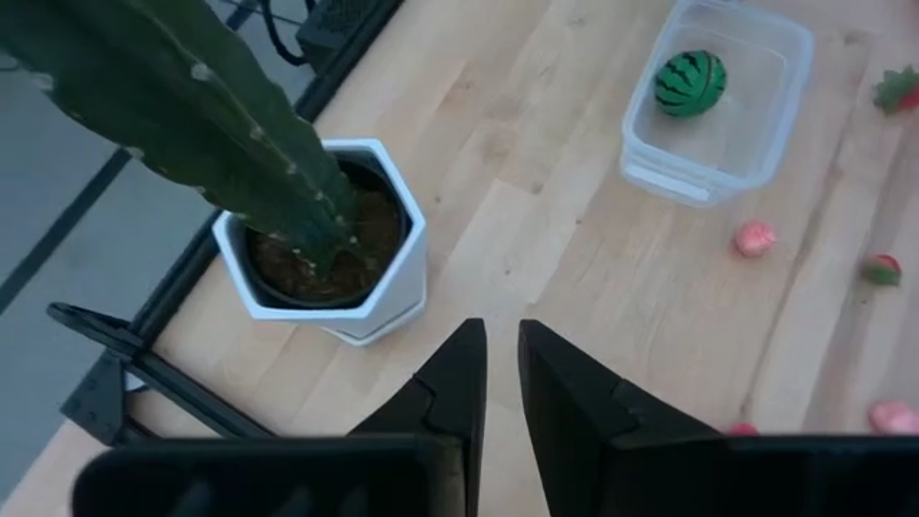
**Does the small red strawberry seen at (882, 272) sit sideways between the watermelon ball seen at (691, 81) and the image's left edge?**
No.

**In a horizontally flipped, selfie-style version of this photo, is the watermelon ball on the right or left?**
Left.

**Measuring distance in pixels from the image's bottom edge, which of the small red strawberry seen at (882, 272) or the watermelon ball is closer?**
The small red strawberry.

